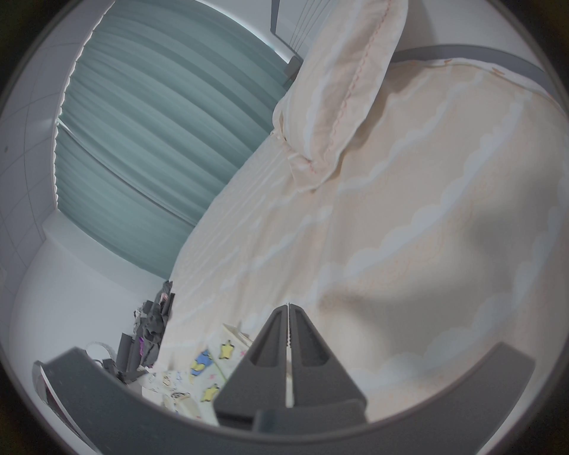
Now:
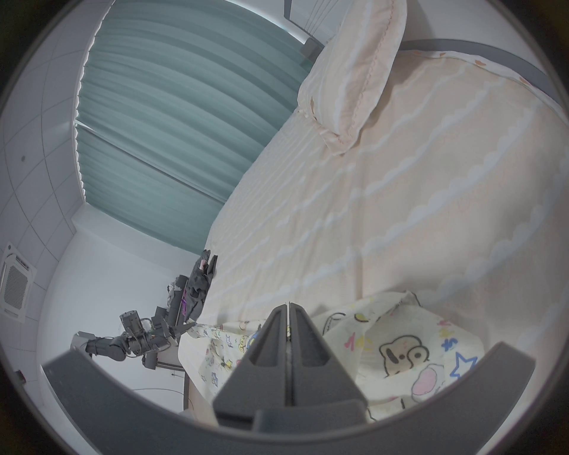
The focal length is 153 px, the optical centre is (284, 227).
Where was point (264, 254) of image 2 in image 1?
[206, 320]
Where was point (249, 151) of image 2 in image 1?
[224, 173]
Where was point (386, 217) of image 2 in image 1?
[383, 340]
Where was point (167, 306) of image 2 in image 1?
[133, 333]
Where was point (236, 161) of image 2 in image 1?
[210, 183]
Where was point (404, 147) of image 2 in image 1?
[421, 187]
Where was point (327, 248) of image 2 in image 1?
hidden
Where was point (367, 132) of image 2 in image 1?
[352, 157]
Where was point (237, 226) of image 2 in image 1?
[195, 263]
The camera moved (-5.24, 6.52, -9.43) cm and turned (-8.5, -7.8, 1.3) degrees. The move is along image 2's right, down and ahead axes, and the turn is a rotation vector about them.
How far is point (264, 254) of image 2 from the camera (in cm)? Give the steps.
In image 1: (206, 320)
Lens distortion: too large to triangulate
Depth: about 35.7 cm
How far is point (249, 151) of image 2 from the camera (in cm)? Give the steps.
In image 1: (224, 173)
Lens distortion: too large to triangulate
Depth: about 137.7 cm
